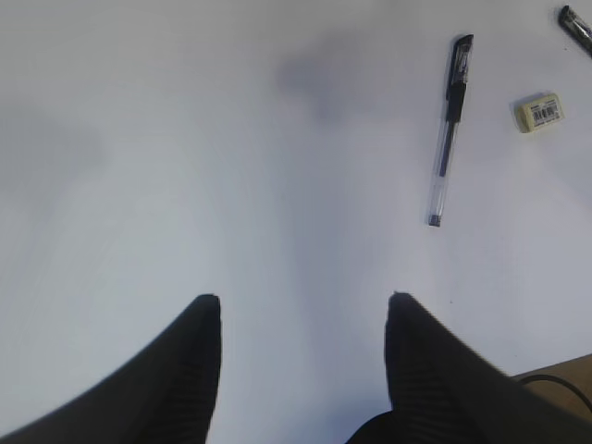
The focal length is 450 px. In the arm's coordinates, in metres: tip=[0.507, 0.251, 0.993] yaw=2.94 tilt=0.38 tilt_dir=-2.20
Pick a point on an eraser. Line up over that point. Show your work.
Eraser: at (543, 111)
Spot straight below the gripper: (251, 242)
Error right in the picture ≈ 0.230 m
Error up in the picture ≈ 0.104 m
Picture right, in the arm's axes = (cos(yaw), sin(yaw)) = (cos(2.94), sin(2.94)) = (-0.980, 0.200)
Picture up, in the arm's axes = (-sin(yaw), cos(yaw)) = (-0.200, -0.980)
Move = error right × picture right + error up × picture up = 0.230 × (-0.980, 0.200) + 0.104 × (-0.200, -0.980) = (-0.246, -0.056) m
Goal = tip + move = (0.507, 0.251) + (-0.246, -0.056) = (0.261, 0.195) m
Distance to move = √((-0.246)² + (-0.056)²) = 0.252 m
Lined up before moving (within 0.02 m)? 0.252 ≥ 0.02, so no
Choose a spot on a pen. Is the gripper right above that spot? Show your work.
Pen: at (463, 46)
Spot straight below the gripper: (251, 242)
Error right in the picture ≈ 0.163 m
Error up in the picture ≈ 0.152 m
Picture right, in the arm's axes = (cos(yaw), sin(yaw)) = (cos(2.94), sin(2.94)) = (-0.980, 0.200)
Picture up, in the arm's axes = (-sin(yaw), cos(yaw)) = (-0.200, -0.980)
Move = error right × picture right + error up × picture up = 0.163 × (-0.980, 0.200) + 0.152 × (-0.200, -0.980) = (-0.190, -0.116) m
Goal = tip + move = (0.507, 0.251) + (-0.190, -0.116) = (0.317, 0.135) m
Distance to move = √((-0.190)² + (-0.116)²) = 0.223 m
Lined up (within 0.02 m)? 0.223 ≥ 0.02, so no
